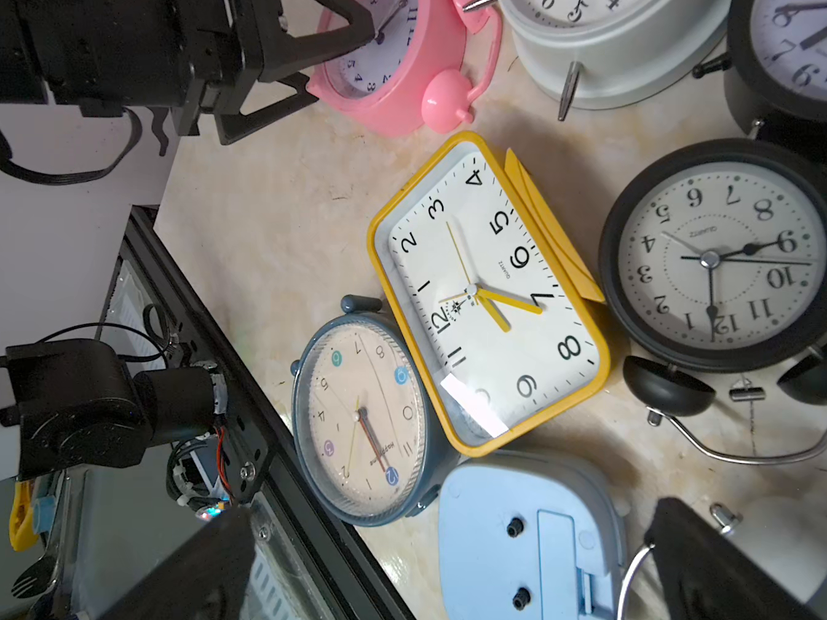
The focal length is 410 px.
Q: Which way, leftward or rightward in the camera's view, must the pink twin-bell alarm clock near (389, 39) be slid to knock into the face-down light blue clock near (529, 563)?
A: rightward
Q: If objects are stored in an array ordered by image column, with index 0 at the left, which gets index 0: the pink twin-bell alarm clock near (389, 39) or the face-down light blue clock near (529, 563)?
A: the pink twin-bell alarm clock
